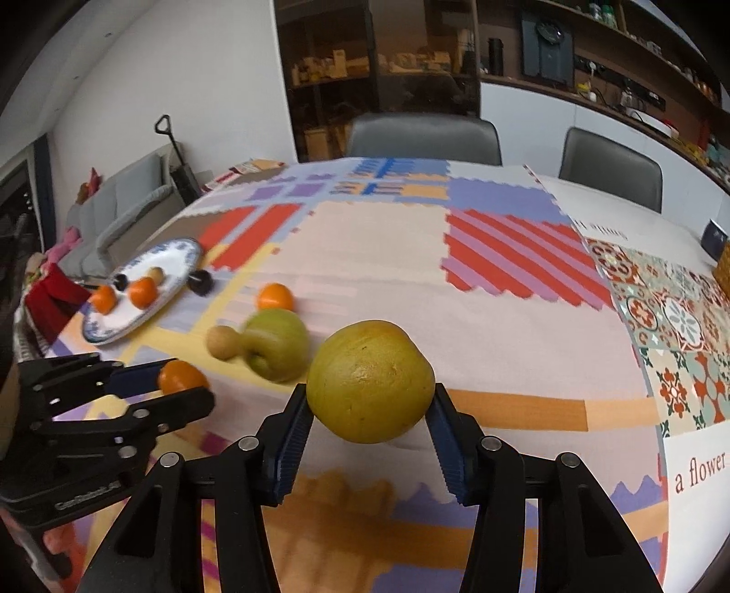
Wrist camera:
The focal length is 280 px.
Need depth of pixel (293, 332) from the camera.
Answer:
16.8 cm.
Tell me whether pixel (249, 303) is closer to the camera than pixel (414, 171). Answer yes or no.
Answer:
Yes.
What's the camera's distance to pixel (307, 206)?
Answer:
40.0 cm.
